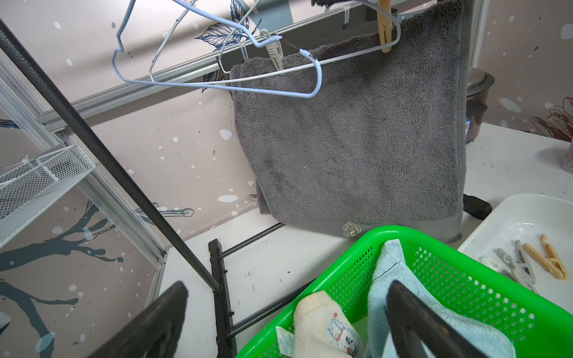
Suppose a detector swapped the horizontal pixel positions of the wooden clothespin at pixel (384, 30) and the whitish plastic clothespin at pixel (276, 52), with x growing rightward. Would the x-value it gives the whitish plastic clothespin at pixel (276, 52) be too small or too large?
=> Too large
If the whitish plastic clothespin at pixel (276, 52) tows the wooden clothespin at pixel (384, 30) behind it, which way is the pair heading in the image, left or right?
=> Left
